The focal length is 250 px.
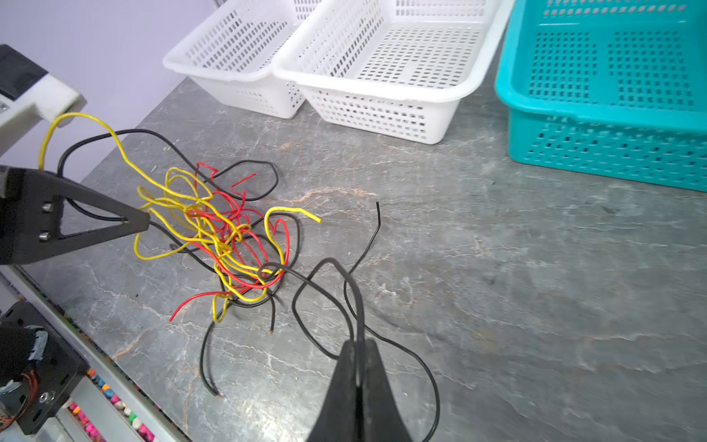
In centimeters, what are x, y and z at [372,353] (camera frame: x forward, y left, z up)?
(8.3, -0.5, -4.4)

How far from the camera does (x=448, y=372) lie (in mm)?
220

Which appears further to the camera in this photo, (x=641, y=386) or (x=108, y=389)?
(x=108, y=389)

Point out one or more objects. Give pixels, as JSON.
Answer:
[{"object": "black cable", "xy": [359, 304]}]

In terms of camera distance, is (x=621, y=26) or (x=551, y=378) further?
(x=621, y=26)

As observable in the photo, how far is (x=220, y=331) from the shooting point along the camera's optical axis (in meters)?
0.284

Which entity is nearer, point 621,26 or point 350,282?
point 350,282

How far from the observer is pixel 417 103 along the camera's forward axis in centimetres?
26.3

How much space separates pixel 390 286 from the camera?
266 mm

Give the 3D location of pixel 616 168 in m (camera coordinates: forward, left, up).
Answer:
(0.250, -0.263, 0.041)

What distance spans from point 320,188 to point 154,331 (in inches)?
10.39

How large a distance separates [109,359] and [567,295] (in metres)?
0.517

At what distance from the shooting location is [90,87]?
1.700ft

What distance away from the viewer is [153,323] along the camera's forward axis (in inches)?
12.17

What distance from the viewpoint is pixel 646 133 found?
19.8 cm

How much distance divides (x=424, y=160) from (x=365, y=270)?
162 mm

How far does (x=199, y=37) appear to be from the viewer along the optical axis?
46.6 cm
